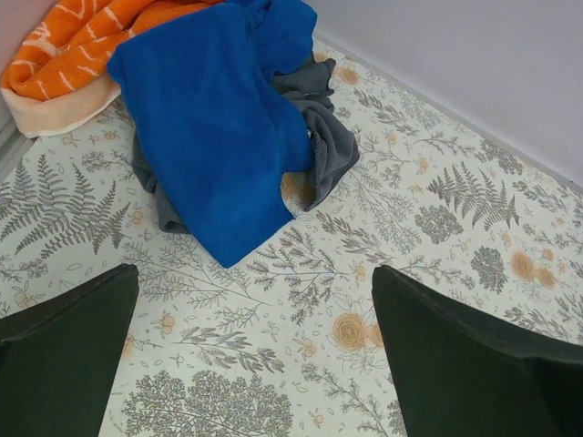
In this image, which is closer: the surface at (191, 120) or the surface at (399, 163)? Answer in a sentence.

Out of the surface at (191, 120) and the surface at (399, 163), closest to the camera is the surface at (191, 120).

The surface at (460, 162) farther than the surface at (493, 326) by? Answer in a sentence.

Relative to the camera, the surface at (460, 162) is deeper than the surface at (493, 326) by 48.9 centimetres.

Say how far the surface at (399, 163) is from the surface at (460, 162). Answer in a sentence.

The actual distance between the surface at (399, 163) and the surface at (460, 162) is close to 10.8 centimetres.

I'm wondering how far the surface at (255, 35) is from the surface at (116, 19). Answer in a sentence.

The real-world distance between the surface at (116, 19) and the surface at (255, 35) is approximately 14.6 centimetres.

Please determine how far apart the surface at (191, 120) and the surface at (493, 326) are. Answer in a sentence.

A string stretched from the surface at (191, 120) to the surface at (493, 326) would measure 33.9 centimetres.

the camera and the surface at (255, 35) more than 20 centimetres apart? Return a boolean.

true

